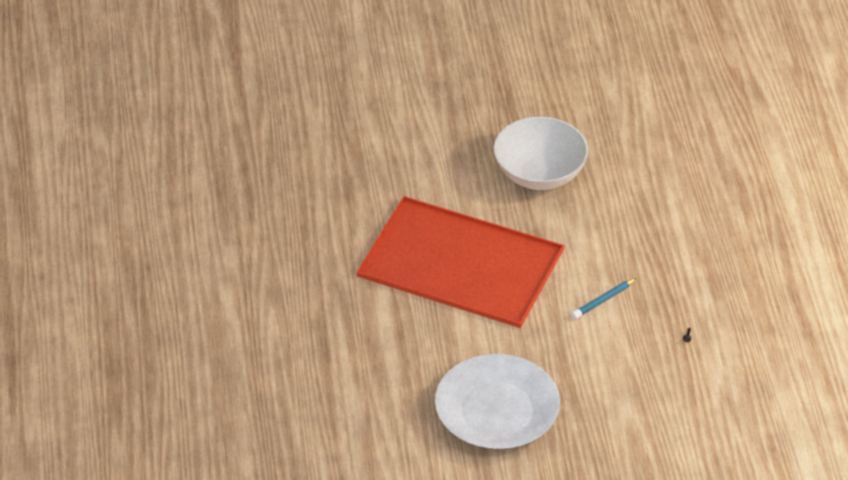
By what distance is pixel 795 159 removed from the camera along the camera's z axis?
479.1 cm

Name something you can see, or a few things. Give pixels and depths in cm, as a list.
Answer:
- marker (601, 299): 453.5 cm
- tray (461, 261): 460.8 cm

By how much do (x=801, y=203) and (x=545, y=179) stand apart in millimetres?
451

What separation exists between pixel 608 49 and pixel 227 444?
1.16 meters

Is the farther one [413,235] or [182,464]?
[413,235]

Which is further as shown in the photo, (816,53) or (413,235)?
(816,53)

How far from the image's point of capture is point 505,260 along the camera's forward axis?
4610 millimetres

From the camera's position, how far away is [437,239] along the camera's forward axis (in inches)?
182.85

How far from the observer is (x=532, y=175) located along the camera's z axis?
4754 millimetres

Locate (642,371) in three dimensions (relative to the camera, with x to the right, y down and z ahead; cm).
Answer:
(36.1, 21.7, 443.7)

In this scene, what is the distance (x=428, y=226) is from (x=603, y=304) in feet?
1.14

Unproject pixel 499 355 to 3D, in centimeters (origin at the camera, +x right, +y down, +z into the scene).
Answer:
(12.4, 19.0, 442.7)

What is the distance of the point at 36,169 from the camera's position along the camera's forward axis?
4.77 meters

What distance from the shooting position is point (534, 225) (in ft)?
15.33

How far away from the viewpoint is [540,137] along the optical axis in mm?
4793

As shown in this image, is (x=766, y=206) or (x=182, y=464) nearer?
(x=182, y=464)

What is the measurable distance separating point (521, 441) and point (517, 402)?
98mm

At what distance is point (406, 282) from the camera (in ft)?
15.00
